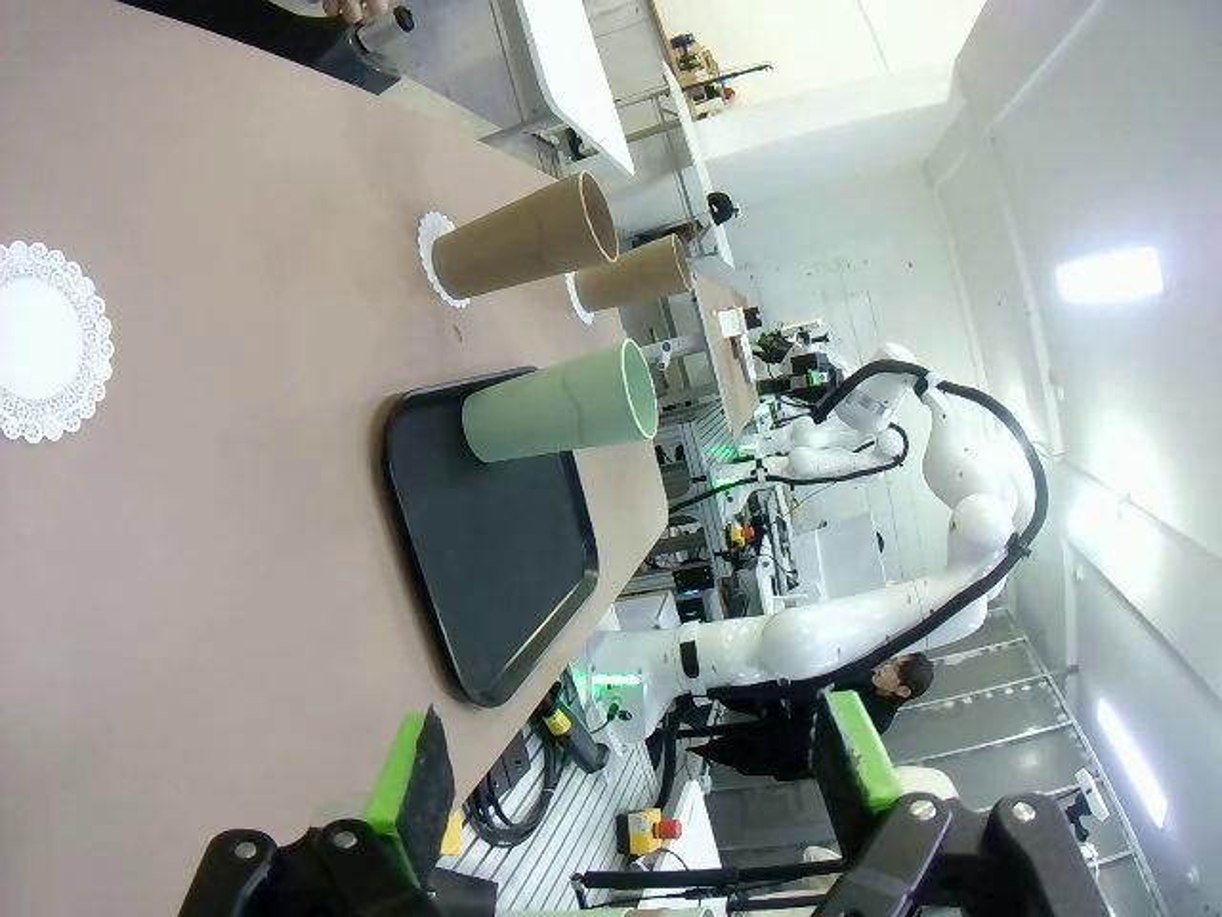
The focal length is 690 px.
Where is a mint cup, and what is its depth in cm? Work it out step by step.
Pixel: (558, 402)
Edge pixels: (471, 446), (653, 385)
Size in pixels = sqrt((653 - 471)^2 + (446 - 385)^2) = 192 px
Physical size ≈ 17.1 cm
Depth = focal length * physical size / size in pixels = 690 * 17.1 / 192 = 61.5 cm
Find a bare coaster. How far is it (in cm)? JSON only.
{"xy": [42, 342], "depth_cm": 24.4}
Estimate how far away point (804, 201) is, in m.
4.895
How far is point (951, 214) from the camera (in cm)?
452.6
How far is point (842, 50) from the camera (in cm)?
411.0
